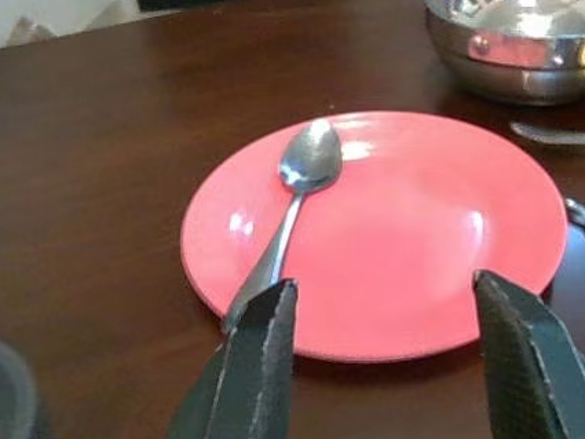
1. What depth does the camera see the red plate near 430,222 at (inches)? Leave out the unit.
12
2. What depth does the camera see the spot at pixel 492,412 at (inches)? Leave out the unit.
4
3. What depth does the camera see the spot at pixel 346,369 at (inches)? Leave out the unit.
10
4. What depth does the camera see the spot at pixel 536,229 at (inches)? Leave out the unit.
11
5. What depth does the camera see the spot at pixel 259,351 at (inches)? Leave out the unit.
3
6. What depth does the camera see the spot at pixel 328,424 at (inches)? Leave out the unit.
9
